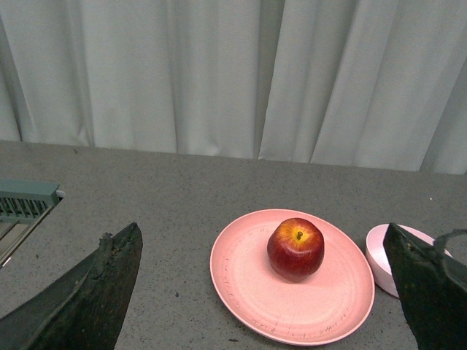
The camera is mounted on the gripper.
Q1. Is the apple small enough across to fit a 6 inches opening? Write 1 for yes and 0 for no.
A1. 1

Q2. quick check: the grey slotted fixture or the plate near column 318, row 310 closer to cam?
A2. Pretty sure it's the plate.

